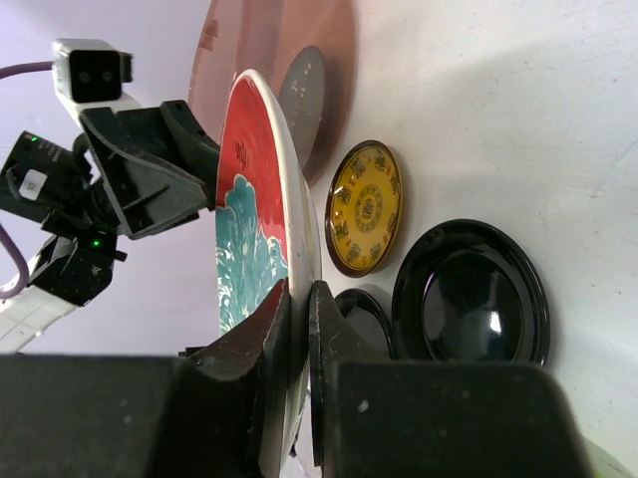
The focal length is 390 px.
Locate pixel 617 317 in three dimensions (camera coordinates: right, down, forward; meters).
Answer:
(0.164, 0.040, 0.212)

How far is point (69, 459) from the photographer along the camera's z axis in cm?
2.8

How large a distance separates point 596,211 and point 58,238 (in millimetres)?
464

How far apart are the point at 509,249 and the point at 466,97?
14.6 centimetres

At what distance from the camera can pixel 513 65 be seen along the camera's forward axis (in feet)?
0.94

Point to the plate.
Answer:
[254,199]

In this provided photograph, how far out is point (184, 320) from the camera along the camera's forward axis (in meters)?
0.90

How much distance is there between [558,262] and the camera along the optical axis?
9.58 inches

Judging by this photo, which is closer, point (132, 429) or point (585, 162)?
point (132, 429)

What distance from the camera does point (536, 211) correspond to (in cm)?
26.0

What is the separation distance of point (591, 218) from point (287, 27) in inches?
27.82

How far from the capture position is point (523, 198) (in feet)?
0.89

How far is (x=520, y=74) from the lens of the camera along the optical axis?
28.1 cm

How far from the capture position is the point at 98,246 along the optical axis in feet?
1.24

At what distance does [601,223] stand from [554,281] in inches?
1.72

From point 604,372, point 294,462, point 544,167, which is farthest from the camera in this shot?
point 294,462

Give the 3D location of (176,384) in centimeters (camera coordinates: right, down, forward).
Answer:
(-1.5, 1.4, 4.0)

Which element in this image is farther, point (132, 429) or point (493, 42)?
point (493, 42)
